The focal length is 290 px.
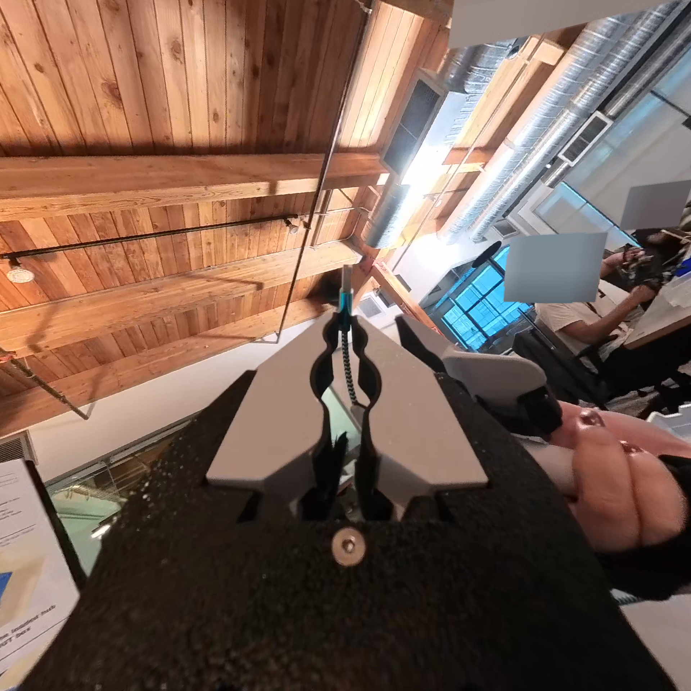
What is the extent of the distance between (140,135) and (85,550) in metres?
3.754

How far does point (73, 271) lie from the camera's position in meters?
2.419

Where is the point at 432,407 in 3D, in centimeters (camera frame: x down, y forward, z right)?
(1.7, 8.2, 2.5)

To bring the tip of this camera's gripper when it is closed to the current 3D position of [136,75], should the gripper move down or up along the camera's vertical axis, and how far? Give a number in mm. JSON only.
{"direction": "up", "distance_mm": 1580}

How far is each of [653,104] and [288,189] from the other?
21.101 feet

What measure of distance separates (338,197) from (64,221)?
257.0 centimetres

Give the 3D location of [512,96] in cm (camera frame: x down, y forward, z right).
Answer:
(-334.2, 389.9, 224.4)

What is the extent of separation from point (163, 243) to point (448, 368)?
3211 mm

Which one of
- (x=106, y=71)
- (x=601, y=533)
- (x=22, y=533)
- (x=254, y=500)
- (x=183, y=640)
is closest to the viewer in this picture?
(x=183, y=640)

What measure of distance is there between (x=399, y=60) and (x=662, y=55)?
14.357ft

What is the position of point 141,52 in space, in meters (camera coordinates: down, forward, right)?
(-1.667, 1.648, -1.161)

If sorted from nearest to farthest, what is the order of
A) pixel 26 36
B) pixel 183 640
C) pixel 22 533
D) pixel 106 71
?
pixel 183 640
pixel 22 533
pixel 26 36
pixel 106 71

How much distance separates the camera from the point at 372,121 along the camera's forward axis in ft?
9.607

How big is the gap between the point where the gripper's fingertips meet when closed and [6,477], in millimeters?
558

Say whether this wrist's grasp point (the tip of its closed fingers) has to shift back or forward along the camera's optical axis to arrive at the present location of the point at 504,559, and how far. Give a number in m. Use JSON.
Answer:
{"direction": "back", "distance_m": 0.104}

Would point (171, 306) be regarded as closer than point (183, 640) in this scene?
No

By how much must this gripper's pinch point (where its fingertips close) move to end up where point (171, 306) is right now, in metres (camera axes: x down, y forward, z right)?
(-0.368, 2.723, -1.730)

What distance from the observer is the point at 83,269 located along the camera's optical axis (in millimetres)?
2457

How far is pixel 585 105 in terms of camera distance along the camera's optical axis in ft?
12.416

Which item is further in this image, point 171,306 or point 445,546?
point 171,306

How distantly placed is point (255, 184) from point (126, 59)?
90.7 centimetres

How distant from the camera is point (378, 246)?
129.30 inches

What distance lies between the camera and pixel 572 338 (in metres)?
1.763

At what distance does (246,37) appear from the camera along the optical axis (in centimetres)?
185.3

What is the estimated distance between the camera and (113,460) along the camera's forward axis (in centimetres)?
326.1

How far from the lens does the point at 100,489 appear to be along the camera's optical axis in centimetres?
325.5
